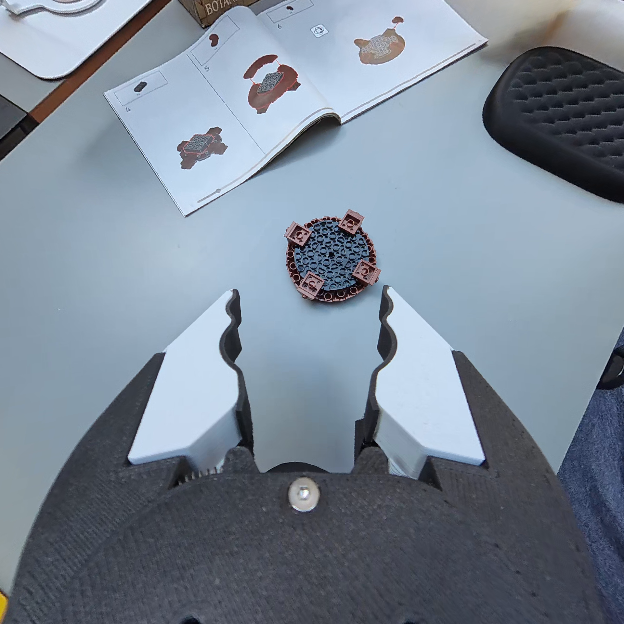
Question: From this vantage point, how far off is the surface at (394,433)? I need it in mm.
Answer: Estimated at 67 millimetres.

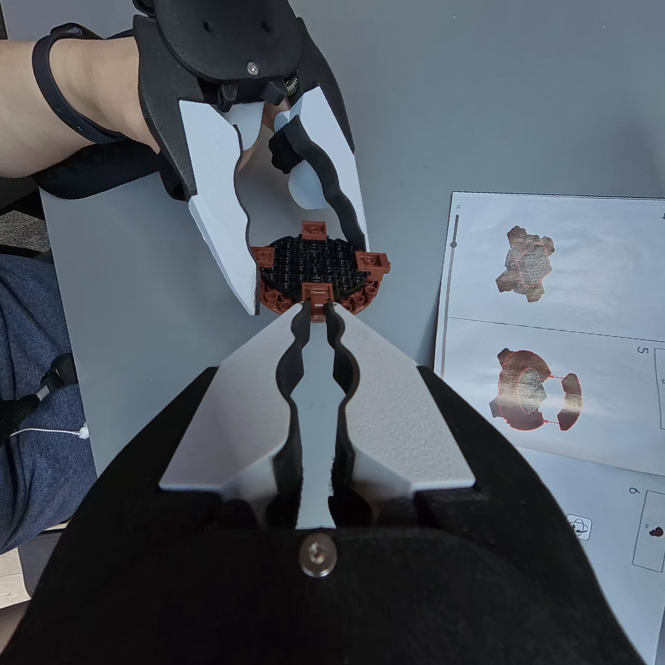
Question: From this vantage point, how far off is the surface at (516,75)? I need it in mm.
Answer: Estimated at 246 millimetres.

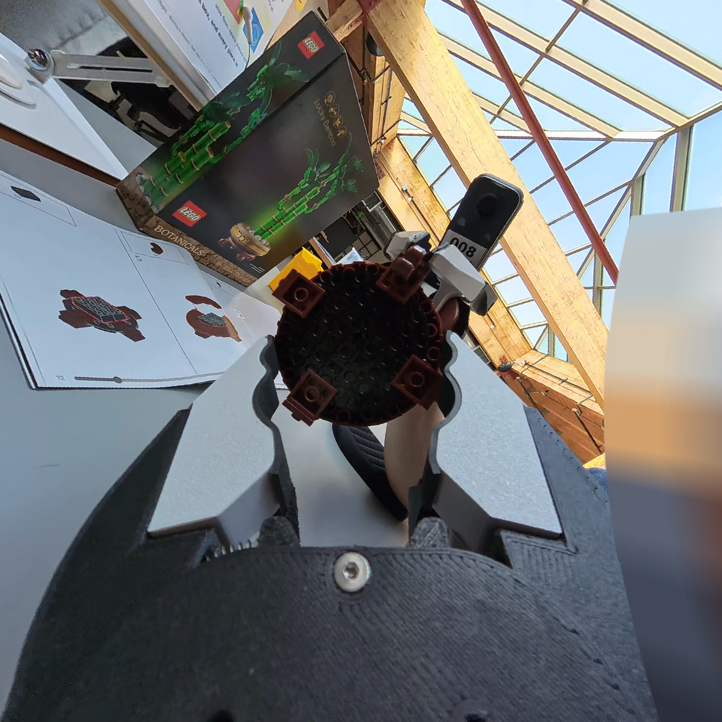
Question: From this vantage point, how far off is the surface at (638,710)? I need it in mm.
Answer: Estimated at 40 millimetres.

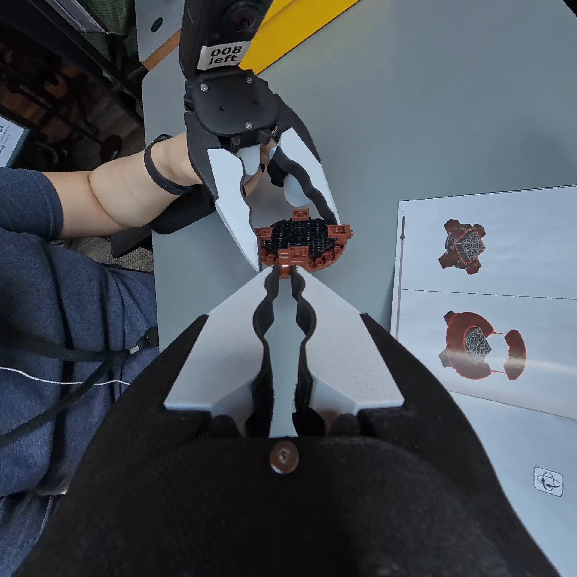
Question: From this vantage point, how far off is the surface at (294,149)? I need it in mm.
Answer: Estimated at 216 millimetres.

